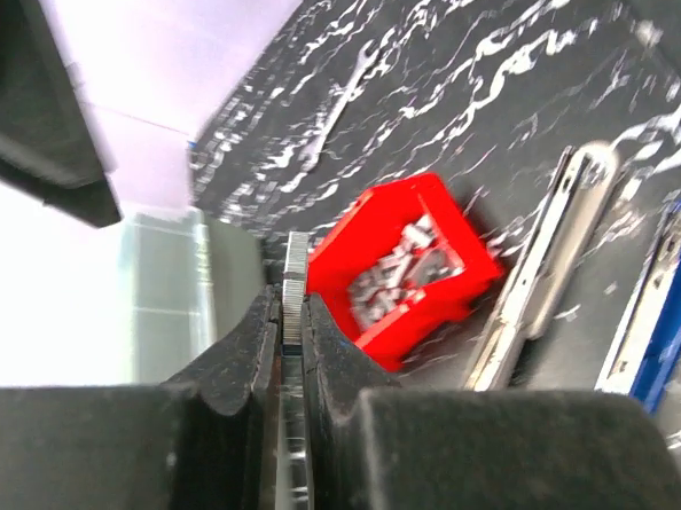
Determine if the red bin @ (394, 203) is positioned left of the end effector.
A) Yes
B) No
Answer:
B
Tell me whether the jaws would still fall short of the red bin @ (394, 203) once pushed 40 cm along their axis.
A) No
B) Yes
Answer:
A
